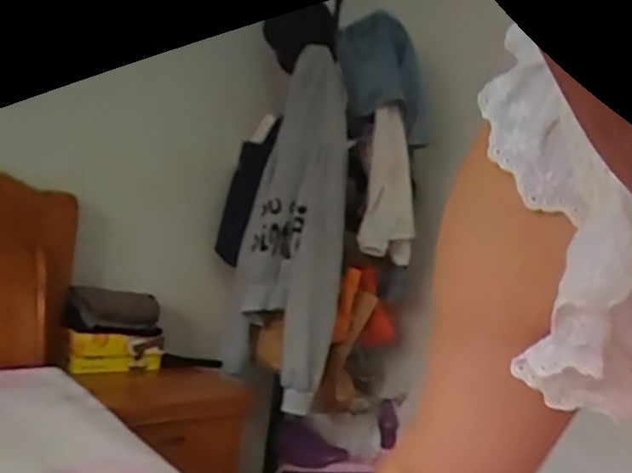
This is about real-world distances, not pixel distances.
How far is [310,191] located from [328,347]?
0.426 m

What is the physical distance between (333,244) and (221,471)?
0.705 meters

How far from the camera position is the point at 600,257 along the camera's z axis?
0.706ft

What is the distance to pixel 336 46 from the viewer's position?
5.455ft

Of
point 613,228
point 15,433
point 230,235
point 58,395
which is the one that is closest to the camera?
point 613,228

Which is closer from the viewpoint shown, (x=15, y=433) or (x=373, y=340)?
(x=15, y=433)

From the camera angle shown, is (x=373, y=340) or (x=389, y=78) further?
(x=373, y=340)

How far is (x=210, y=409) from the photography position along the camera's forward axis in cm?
166.7

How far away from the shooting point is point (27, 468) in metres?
1.121

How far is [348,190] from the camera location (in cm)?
168.1

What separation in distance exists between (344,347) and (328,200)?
0.454 meters

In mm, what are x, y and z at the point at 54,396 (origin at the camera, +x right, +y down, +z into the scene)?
(-582, 357, 1378)

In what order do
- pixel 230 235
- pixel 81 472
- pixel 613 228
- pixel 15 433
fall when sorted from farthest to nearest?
pixel 230 235, pixel 15 433, pixel 81 472, pixel 613 228

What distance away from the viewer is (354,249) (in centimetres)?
174.9

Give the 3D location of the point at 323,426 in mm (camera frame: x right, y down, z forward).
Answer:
(24, 636, 2072)

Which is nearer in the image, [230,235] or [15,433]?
[15,433]

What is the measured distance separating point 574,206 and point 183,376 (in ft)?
5.257

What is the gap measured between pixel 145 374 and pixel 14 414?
528 mm

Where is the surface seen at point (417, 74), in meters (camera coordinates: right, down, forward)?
(0.290, -0.463, 1.768)

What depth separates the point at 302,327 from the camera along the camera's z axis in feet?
5.193

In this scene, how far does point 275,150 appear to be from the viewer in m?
1.652

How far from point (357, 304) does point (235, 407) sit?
0.459m

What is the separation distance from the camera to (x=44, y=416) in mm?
1284
